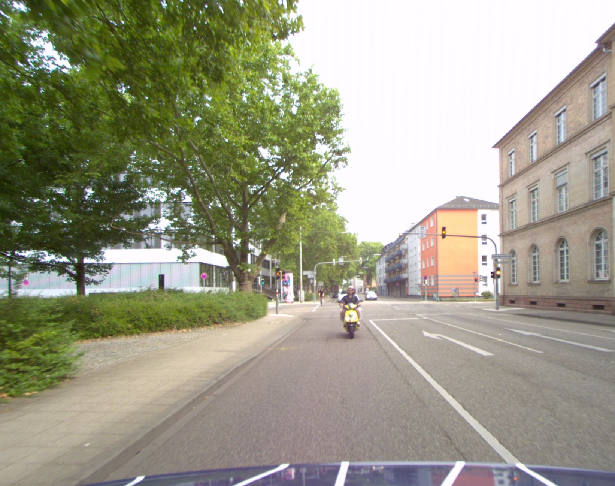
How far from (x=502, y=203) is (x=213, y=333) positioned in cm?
2518

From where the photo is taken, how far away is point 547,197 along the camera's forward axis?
21317 millimetres

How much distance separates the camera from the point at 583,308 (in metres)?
17.0

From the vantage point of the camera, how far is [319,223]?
49.7 m

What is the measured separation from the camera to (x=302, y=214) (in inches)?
889

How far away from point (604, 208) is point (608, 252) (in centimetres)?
232

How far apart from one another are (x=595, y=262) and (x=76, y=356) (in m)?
22.1

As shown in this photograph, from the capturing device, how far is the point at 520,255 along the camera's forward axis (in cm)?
2417

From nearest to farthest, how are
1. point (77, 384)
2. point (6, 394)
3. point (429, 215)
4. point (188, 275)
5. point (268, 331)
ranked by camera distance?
1. point (6, 394)
2. point (77, 384)
3. point (268, 331)
4. point (188, 275)
5. point (429, 215)

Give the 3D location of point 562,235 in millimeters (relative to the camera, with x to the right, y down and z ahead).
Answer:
(15626, -509, 19402)

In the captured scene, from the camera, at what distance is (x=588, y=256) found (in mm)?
17072

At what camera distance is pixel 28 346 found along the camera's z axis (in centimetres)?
552

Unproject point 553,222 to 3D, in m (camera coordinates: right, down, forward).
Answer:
(15.69, -1.33, 20.36)

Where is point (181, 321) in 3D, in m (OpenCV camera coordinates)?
(-4.71, 3.04, 13.34)

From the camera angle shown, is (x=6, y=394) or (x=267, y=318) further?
(x=267, y=318)

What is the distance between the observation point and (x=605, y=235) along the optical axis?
16244 mm

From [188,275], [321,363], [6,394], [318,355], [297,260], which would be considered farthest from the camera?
[297,260]

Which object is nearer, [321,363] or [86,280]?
[321,363]

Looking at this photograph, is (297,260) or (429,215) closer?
(429,215)

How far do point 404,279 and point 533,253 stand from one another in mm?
43714

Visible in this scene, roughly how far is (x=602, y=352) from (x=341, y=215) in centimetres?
5060

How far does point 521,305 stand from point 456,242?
21.2 metres

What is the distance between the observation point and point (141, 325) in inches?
488
